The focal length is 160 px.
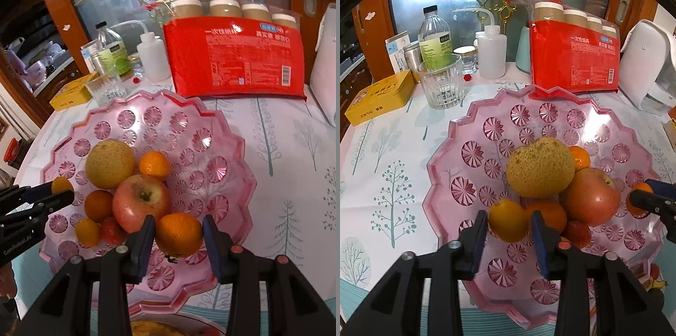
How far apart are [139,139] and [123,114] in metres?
0.049

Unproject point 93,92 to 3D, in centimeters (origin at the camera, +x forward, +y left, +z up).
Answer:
(30.0, 17.0, 17.2)

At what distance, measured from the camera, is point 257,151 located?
206 mm

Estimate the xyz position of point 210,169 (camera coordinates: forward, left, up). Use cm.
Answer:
(16.7, -4.6, -0.2)

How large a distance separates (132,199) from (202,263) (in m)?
0.085

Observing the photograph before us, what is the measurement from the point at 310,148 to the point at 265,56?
7.04 inches

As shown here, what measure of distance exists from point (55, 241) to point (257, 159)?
29.7 centimetres

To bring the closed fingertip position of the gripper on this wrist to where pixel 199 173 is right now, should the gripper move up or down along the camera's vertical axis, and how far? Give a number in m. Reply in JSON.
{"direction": "up", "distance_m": 0.038}

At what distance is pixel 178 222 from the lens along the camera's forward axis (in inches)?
4.62

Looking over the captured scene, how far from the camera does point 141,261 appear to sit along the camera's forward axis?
2.76 inches

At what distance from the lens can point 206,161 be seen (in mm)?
175

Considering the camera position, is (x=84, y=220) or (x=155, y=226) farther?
(x=84, y=220)

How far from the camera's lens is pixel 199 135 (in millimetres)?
184

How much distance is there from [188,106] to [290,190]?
6.98 inches

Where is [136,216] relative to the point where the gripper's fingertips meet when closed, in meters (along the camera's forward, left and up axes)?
(0.015, 0.040, 0.000)

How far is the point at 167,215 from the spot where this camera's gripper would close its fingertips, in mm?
12

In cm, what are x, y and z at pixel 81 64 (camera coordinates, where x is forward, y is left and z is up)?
(46.2, 35.1, 42.1)

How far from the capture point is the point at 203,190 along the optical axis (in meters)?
0.167

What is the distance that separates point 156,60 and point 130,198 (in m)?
0.319

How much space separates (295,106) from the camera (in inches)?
9.19

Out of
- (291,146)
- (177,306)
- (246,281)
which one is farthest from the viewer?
(291,146)

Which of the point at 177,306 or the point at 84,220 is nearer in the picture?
the point at 177,306

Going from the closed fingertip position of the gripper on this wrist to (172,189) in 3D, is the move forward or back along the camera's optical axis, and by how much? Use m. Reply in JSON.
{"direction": "forward", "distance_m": 0.072}

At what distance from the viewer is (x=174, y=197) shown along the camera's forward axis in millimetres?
191

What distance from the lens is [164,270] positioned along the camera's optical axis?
124 millimetres

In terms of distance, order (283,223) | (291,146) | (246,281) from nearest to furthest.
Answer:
(246,281)
(283,223)
(291,146)

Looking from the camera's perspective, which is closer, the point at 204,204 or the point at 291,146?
the point at 204,204
